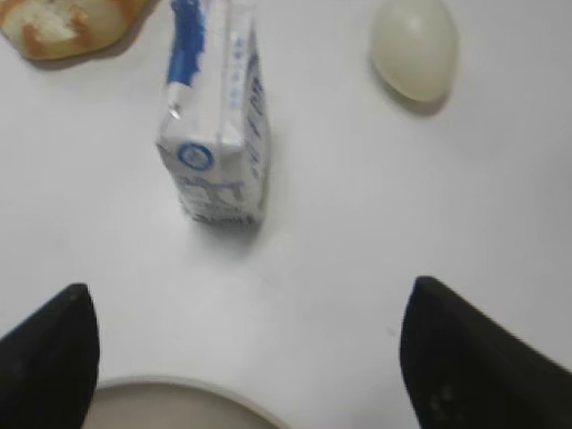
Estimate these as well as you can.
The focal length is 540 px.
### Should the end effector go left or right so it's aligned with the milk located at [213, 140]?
Left.

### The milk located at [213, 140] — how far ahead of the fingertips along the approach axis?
3.7 inches.

